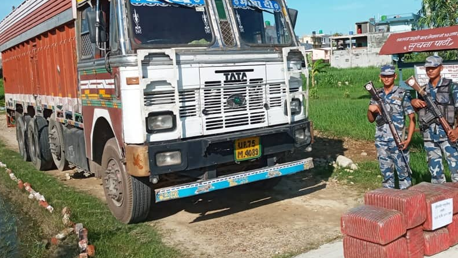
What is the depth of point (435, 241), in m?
4.246
